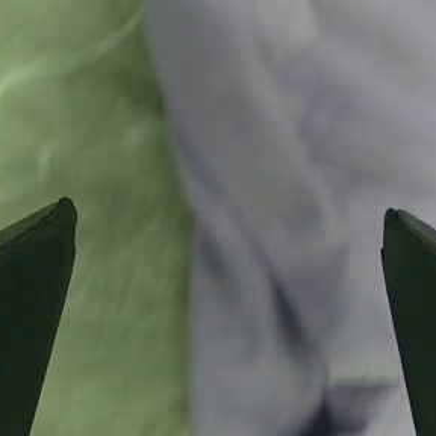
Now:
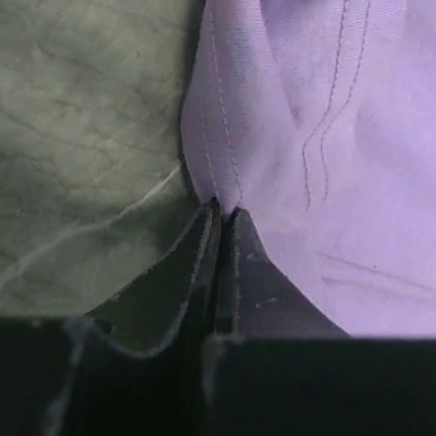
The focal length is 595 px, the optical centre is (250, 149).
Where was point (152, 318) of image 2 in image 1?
on the gripper
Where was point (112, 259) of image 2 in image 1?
[77, 94]
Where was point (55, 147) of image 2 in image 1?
out of view
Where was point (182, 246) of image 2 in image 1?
on the gripper
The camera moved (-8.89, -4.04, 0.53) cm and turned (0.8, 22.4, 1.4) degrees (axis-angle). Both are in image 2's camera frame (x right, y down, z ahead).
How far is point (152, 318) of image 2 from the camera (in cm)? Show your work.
In image 1: it moves with the camera, so can't triangulate
Depth by eye ~ 7.8 cm
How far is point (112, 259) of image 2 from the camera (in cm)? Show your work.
In image 1: (77, 94)
Lens distortion: small
Without the rotation = (77, 94) rotated by (-0.8, -22.4, -1.4) degrees = (-226, 99)
Shift in x = -226 - 112 = -338 px
Pixels from centre = -226 - 250 = -476 px
Depth = (focal length * move right - pixels from centre * move ahead) / shift = (595 * (-8.89) - (-476) * 0.53) / (-338) = (-5289.55 - (-252.28)) / (-338) = -5037.27 / (-338) = 14.9 cm
